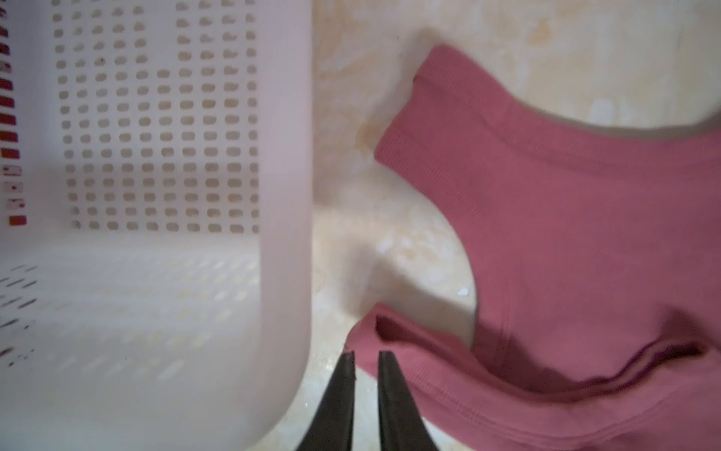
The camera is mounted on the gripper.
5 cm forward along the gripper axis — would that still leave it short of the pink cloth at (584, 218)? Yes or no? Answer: Yes.
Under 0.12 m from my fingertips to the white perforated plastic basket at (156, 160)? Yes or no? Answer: No.
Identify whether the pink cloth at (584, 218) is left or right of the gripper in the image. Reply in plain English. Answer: Relative to my fingers, the pink cloth at (584, 218) is on my right.
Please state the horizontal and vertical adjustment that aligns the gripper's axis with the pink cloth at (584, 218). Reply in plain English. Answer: The in-plane displacement from the gripper axis to the pink cloth at (584, 218) amounts to 13.0 cm to the right and 2.4 cm up.
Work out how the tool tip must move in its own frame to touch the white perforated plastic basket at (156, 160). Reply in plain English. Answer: Measured from the fingertips in the gripper's own frame, the white perforated plastic basket at (156, 160) lies 14.2 cm to the left, 4.6 cm up and 11.4 cm forward.
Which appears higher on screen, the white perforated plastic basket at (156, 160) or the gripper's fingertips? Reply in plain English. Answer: The white perforated plastic basket at (156, 160) is higher in the 2D image.
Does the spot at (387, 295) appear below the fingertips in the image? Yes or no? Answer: No.
